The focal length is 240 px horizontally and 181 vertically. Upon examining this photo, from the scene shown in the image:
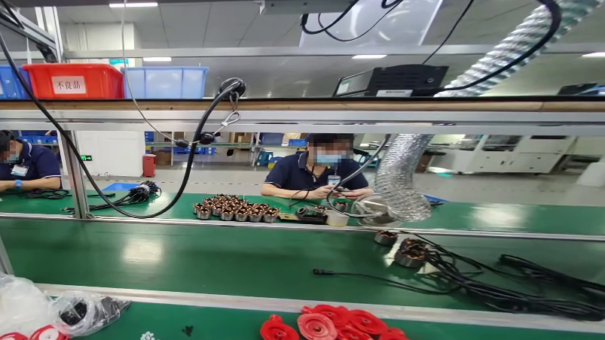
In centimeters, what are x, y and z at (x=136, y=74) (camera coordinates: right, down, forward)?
(-22.7, -19.8, 32.1)

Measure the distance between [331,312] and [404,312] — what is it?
191 mm

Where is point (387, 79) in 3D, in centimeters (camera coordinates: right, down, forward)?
(13.7, -22.8, 64.6)

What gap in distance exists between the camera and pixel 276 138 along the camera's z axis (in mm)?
6569

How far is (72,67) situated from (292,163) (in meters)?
1.309

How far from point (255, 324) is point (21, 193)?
1.361 metres

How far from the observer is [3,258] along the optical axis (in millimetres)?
265

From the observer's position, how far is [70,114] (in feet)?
0.949

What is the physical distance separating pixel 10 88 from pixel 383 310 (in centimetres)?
91.6

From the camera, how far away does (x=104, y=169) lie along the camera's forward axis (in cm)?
319.4

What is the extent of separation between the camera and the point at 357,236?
1086 millimetres

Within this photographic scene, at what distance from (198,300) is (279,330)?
0.157 metres

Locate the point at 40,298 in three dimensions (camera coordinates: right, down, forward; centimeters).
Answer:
(-43.9, 31.7, 25.4)

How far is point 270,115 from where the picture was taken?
1.326 feet

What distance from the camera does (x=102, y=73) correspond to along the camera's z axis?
0.287 metres

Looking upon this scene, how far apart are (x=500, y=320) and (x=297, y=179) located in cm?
98.8

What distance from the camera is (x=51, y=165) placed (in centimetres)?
91.7

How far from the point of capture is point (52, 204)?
790 mm
